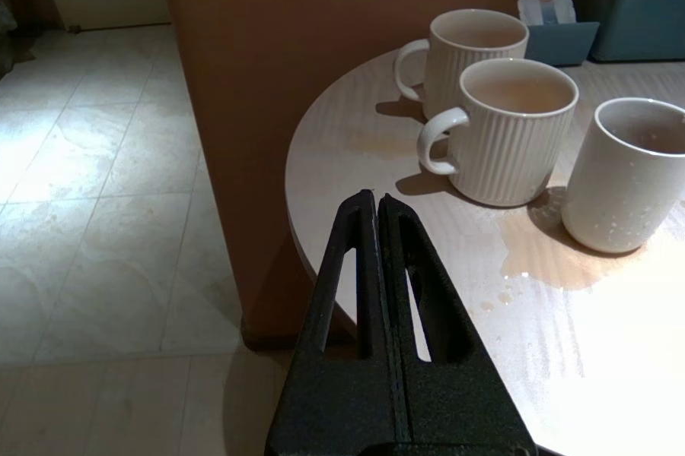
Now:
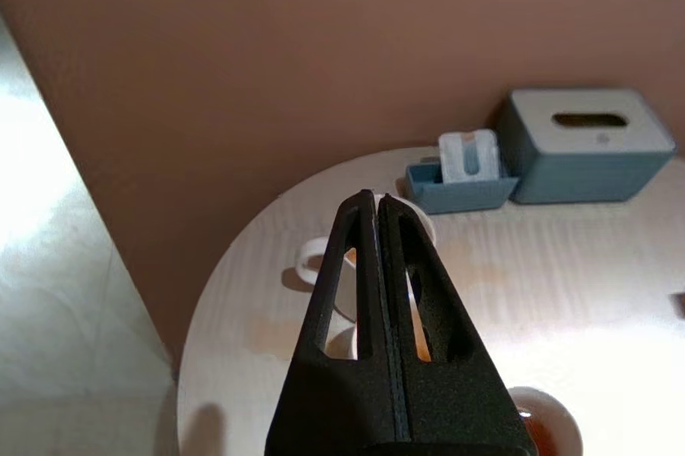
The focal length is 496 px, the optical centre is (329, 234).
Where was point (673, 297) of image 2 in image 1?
out of view
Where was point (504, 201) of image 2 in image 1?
[584, 59]
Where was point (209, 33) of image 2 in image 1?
out of view
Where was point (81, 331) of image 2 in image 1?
[155, 296]
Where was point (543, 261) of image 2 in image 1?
hidden
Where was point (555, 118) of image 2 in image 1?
out of view
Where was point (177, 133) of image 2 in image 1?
[273, 12]
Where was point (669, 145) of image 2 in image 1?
out of view
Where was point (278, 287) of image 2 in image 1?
[373, 114]
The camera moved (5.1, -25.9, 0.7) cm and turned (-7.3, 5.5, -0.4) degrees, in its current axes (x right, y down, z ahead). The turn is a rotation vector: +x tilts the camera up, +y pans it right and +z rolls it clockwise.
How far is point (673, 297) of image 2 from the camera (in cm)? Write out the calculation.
In image 1: out of view, so can't triangulate
Depth ≈ 54.2 cm
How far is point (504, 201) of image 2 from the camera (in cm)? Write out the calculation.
In image 1: (584, 59)
Lens distortion: small
Corrected for the turn = (584, 59) rotated by (7.3, -5.5, 0.4) degrees = (540, -4)
Shift in y = -4 − 201 = -205 px
Pixels from centre = -4 − 234 = -238 px
Depth = (focal length × move down − pixels from centre × move ahead) ÷ shift = (496 × (-25.9) − (-238) × 0.7) ÷ (-205) = (-12846.4 − (-166.6)) ÷ (-205) = -12679.8 ÷ (-205) = 61.9 cm
